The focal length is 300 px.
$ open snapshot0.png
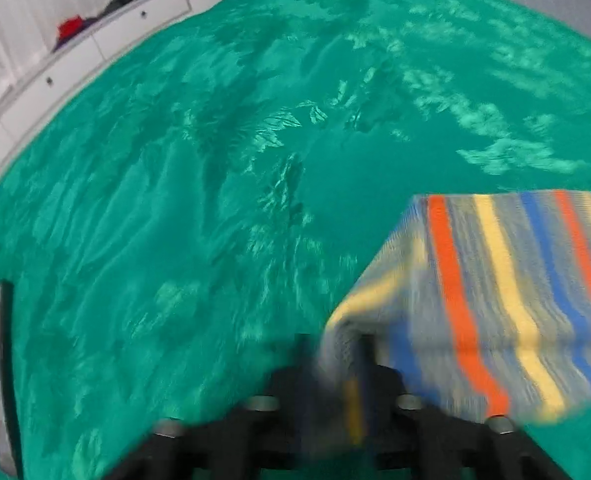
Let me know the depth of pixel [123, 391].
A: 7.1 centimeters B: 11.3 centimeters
B
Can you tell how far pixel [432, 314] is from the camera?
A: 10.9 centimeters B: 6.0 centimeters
A
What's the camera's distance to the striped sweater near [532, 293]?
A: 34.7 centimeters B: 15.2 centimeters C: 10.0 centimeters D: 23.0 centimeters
C
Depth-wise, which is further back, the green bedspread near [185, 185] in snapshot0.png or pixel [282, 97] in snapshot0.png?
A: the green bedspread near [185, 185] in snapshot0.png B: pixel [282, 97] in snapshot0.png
B
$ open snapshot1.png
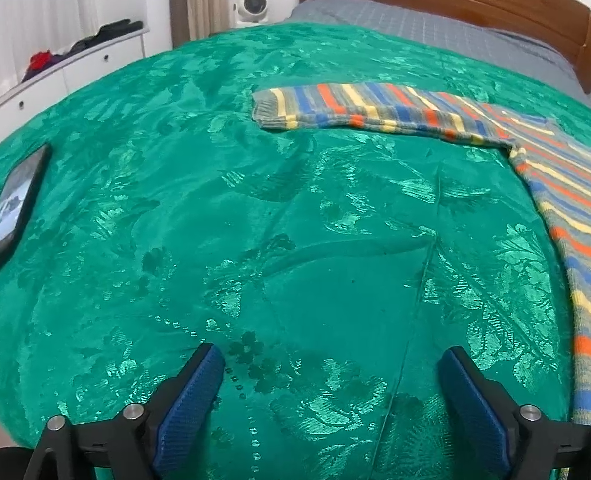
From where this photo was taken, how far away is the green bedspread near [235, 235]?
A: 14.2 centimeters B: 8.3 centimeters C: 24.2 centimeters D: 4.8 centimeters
A
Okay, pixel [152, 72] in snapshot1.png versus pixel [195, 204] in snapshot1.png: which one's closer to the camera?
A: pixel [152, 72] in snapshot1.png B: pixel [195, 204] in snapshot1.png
B
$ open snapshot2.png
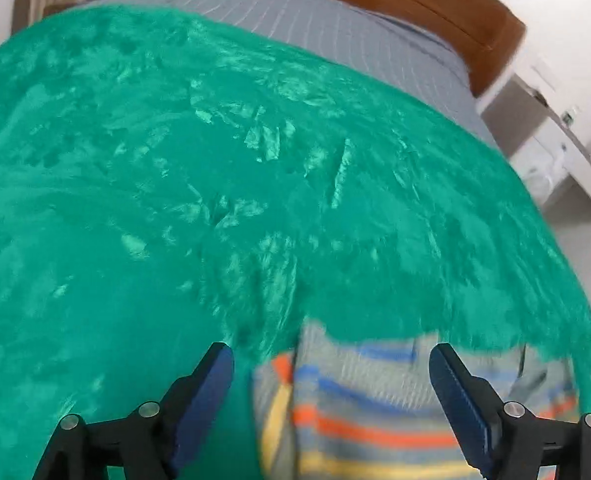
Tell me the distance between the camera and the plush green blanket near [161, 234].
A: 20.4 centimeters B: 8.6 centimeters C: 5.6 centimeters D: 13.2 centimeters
A
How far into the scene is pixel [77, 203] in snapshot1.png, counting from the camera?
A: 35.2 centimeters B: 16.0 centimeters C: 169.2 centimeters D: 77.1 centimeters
B
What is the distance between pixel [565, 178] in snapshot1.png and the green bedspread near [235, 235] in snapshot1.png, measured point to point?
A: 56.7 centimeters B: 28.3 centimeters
B
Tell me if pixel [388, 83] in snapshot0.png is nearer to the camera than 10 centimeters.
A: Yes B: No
B
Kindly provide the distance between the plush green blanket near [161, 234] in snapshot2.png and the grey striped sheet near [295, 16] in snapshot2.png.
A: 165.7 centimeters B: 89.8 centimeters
B
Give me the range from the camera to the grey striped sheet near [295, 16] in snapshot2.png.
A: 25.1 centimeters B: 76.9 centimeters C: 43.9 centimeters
B
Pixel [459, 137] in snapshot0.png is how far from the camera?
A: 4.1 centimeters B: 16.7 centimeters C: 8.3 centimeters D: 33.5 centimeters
B
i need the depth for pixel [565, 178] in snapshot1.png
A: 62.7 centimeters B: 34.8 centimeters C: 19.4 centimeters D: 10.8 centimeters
C
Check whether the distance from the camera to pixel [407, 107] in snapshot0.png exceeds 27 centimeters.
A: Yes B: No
B
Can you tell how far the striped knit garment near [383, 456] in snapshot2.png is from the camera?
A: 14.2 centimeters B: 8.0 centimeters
A
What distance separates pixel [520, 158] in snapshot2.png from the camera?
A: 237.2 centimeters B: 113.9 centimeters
B
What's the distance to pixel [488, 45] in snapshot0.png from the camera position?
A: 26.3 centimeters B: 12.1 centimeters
A
